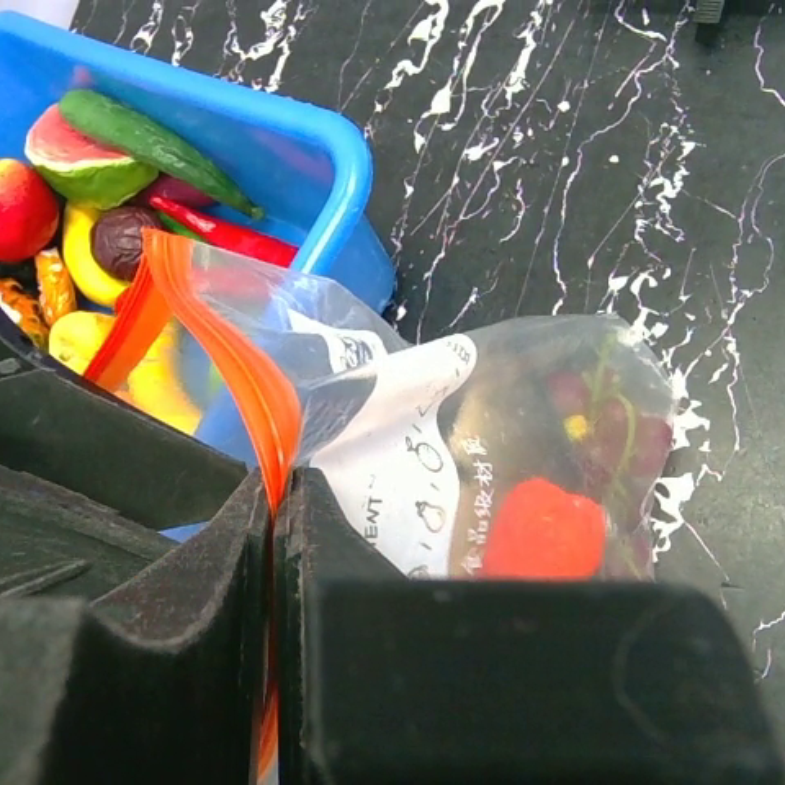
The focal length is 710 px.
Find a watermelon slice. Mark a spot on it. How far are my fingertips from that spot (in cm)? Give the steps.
Where the fingertips would meet: at (278, 481), depth ≈ 14.9 cm
Watermelon slice: at (84, 167), depth ≈ 47.9 cm
Ahead = object depth − fingertip depth = 47.9 − 14.9 = 33.0 cm
Right of the fingertips ≈ -15.0 cm
Down from the fingertips ≈ -17.4 cm
Straight-line distance = √(ahead² + right² + down²) = √(33.0² + (-15.0)² + (-17.4)²) = 40.2 cm
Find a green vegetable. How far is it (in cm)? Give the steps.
Location: (98, 115)
Edges: (62, 99), (238, 187)
Size in the image = √((238 − 62)² + (187 − 99)²) = 197 px
True size ≈ 13.5 cm
Distance from the camera = focal length × true size / size in the image = 710 × 13.5 / 197 = 48.7 cm
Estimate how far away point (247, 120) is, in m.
0.365
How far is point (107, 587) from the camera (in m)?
0.146
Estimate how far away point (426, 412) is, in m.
0.177
